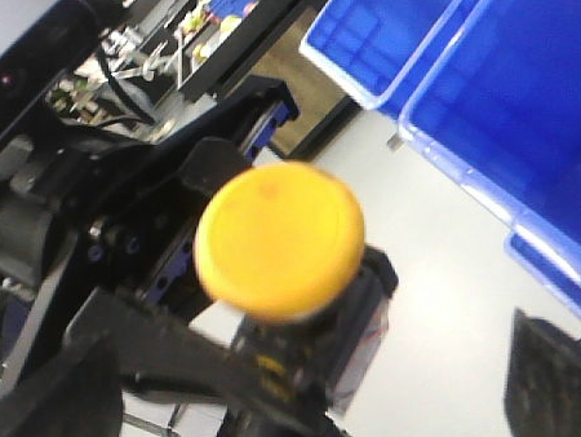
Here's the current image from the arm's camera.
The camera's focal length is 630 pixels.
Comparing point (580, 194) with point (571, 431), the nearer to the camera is point (571, 431).
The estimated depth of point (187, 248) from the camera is 23.0 cm.
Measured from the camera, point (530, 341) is 10.5 cm away.
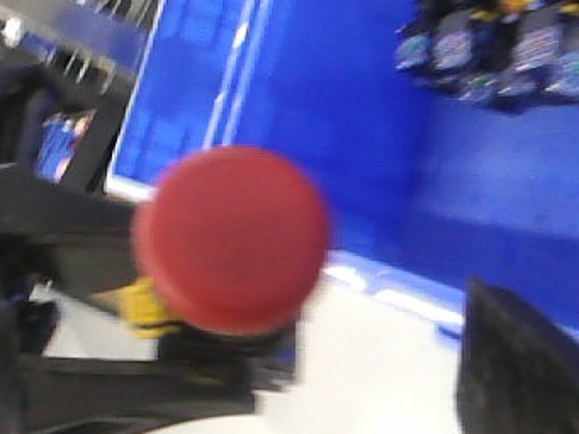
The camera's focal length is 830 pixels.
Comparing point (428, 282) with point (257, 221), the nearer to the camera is point (257, 221).
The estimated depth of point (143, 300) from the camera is 19.4 cm.
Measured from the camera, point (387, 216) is 67.8 cm away.
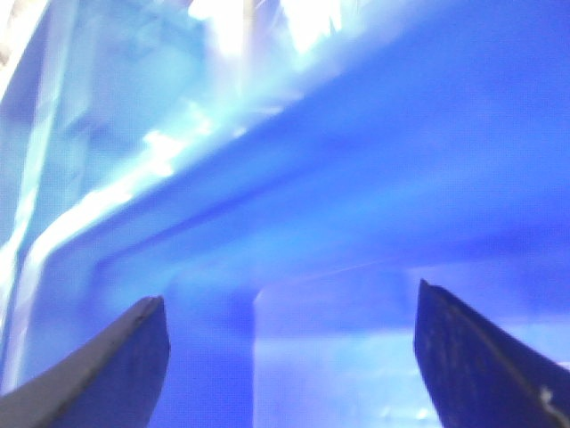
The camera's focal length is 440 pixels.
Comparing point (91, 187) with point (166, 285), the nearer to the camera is point (166, 285).
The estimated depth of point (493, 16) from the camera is 9.7 cm.
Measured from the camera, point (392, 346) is 26.5 cm away.
